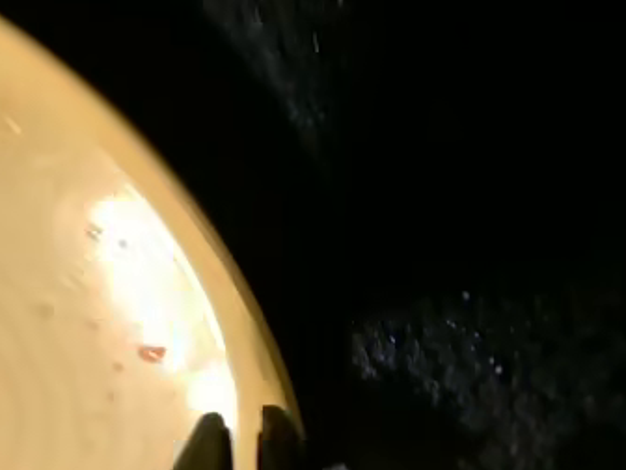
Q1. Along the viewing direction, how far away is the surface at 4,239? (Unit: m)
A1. 0.109 m

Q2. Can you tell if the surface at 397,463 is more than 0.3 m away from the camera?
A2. no

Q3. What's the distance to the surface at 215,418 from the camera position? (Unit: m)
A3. 0.087 m

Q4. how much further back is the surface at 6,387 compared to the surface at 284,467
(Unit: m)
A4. 0.047 m

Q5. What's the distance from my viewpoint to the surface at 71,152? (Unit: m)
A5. 0.104 m

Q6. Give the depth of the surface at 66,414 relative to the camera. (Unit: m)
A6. 0.120 m

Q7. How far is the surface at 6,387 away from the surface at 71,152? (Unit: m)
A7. 0.054 m

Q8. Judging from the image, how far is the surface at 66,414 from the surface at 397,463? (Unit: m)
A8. 0.068 m

